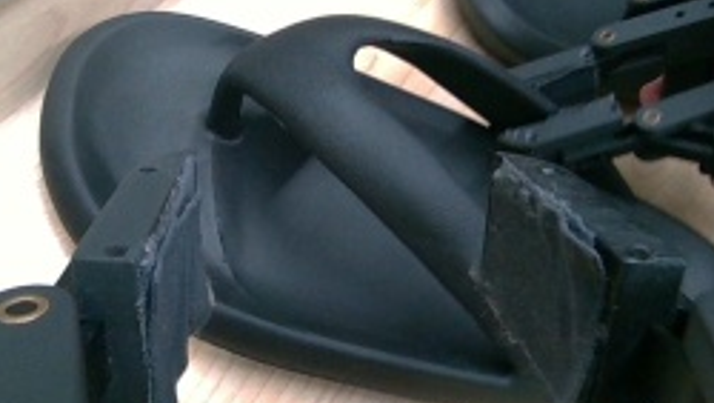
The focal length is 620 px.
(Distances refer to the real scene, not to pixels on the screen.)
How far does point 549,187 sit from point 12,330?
0.074m

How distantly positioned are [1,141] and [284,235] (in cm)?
9.8

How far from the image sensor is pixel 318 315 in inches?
7.87

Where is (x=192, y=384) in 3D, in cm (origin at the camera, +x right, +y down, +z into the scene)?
(-5.1, 5.6, 18.6)

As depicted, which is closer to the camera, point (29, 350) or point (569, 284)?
point (29, 350)

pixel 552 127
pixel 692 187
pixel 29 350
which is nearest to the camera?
pixel 29 350

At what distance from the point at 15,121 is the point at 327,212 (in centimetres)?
11.0

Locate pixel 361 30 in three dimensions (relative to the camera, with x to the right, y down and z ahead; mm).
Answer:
(1, -56, 203)

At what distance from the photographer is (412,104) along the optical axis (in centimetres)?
24.2

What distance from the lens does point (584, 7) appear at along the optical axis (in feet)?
1.013

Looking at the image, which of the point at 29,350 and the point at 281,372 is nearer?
the point at 29,350

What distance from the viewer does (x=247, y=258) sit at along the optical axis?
0.650 feet

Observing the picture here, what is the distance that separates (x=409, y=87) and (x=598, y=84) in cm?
7.3

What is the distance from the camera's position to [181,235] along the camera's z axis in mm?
85

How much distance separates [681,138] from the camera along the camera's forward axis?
8.26 inches

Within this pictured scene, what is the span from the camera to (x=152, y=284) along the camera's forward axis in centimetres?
7.3

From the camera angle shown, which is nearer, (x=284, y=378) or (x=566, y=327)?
(x=566, y=327)

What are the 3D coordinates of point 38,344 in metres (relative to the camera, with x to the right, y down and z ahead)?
(-0.033, 0.015, 0.061)

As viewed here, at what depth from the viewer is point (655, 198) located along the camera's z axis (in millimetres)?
312

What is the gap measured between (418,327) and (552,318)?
4.91 inches

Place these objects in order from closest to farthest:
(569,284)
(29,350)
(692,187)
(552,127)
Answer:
(29,350) → (569,284) → (552,127) → (692,187)

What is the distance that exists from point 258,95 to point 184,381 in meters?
0.091

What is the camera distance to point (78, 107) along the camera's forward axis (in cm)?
19.3
